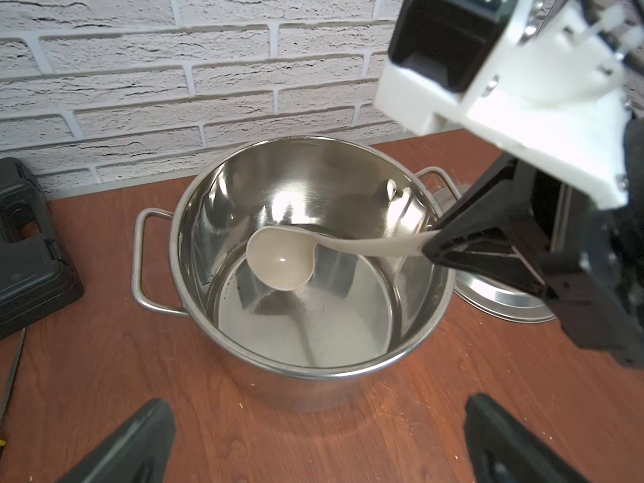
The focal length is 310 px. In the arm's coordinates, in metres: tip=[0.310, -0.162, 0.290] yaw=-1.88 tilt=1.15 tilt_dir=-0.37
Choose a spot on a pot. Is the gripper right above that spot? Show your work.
Pot: at (301, 342)
Spot straight below the gripper: (285, 467)
Error right in the picture ≈ 0.012 m
Error up in the picture ≈ 0.118 m
Picture right, in the arm's axes = (cos(yaw), sin(yaw)) = (cos(-1.88), sin(-1.88)) = (-0.304, -0.953)
Picture up, in the arm's axes = (-sin(yaw), cos(yaw)) = (0.953, -0.304)
Move = error right * picture right + error up * picture up = 0.012 * (-0.304, -0.953) + 0.118 * (0.953, -0.304) = (0.109, -0.047) m
Target = tip + move = (0.310, -0.162) + (0.109, -0.047) = (0.419, -0.209) m
Distance to move = sqrt(0.109^2 + (-0.047)^2) = 0.119 m
Lined up (within 0.02 m)? 0.119 >= 0.02, so no
